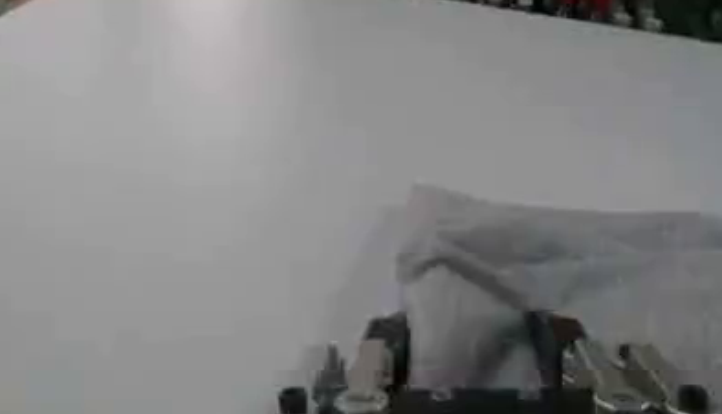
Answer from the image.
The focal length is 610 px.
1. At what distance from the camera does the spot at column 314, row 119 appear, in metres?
Around 0.359 m
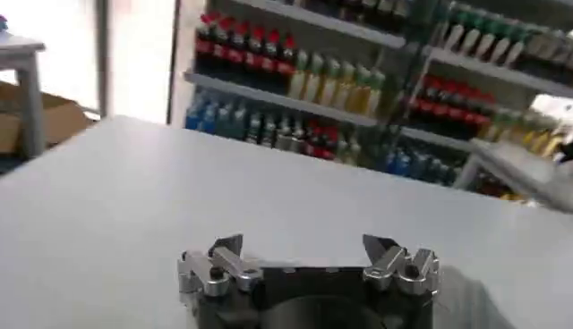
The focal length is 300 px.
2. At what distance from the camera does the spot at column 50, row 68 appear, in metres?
Around 1.865 m
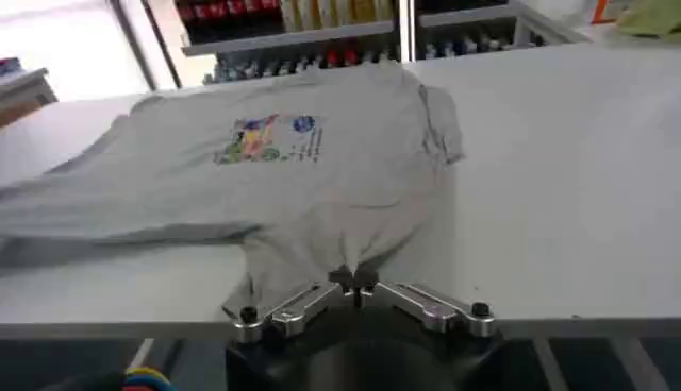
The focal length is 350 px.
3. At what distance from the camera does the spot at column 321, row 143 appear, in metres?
Around 0.479 m
